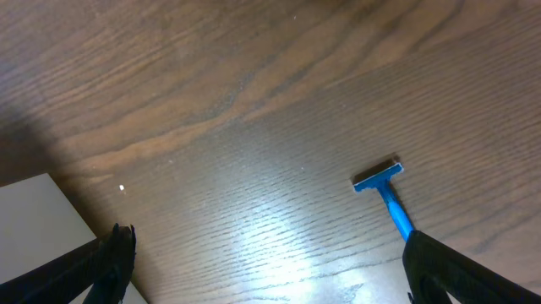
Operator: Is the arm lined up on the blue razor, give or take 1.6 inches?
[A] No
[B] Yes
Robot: A
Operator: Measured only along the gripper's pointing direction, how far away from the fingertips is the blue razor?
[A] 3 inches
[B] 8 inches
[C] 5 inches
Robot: C
